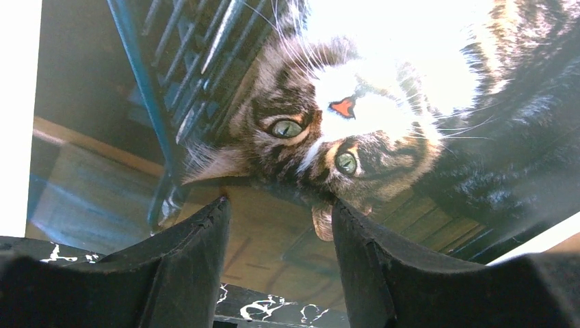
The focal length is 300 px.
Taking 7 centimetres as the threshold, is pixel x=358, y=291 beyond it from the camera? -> Yes.
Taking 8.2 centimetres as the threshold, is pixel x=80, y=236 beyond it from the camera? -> Yes.
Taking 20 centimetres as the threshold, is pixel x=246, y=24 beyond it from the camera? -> No.
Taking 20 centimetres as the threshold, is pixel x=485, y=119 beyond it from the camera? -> No.
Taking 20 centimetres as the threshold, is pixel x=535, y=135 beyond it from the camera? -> No.
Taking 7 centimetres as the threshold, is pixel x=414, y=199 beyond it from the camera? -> Yes.
